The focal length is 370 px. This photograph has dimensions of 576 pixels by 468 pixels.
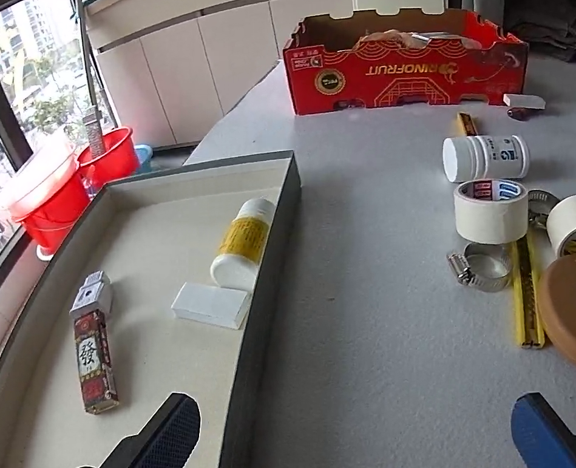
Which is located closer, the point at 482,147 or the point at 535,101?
the point at 482,147

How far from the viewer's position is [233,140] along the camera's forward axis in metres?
0.43

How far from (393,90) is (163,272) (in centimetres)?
32.1

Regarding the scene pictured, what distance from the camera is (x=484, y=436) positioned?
0.469 ft

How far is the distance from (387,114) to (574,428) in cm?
36.9

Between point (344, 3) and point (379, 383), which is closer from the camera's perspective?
point (379, 383)

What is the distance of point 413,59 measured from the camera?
1.235 feet

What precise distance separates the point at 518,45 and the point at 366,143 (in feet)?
0.74

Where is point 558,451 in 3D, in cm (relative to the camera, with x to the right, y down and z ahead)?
(6.3, 5.0, 6.0)

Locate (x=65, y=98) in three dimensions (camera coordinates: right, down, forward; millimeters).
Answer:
(-1036, -647, 1416)

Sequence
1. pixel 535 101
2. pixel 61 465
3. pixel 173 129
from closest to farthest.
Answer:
1. pixel 61 465
2. pixel 535 101
3. pixel 173 129

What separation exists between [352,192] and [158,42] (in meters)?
1.36

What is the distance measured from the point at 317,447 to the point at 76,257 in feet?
0.89

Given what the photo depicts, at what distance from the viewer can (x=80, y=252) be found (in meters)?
0.31

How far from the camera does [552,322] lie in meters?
0.16

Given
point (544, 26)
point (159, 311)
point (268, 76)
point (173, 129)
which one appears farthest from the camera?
point (173, 129)

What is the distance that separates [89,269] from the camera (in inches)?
12.15

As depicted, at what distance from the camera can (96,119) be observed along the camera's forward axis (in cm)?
134.9

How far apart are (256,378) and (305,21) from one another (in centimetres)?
56.8

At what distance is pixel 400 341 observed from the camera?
7.69 inches

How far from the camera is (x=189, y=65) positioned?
133.6 cm

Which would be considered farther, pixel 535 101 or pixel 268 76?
pixel 268 76

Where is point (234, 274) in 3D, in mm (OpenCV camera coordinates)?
(-33, 24, 224)
